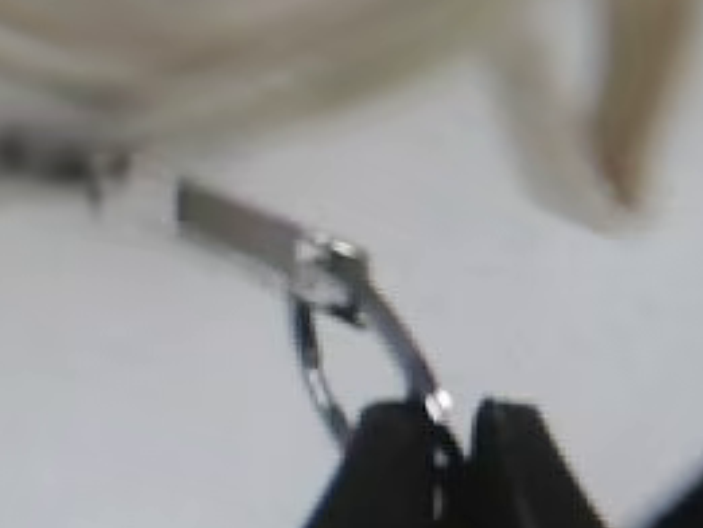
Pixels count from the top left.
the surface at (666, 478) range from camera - 280 millimeters
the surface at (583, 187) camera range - 271 millimeters
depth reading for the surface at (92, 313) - 249 millimeters
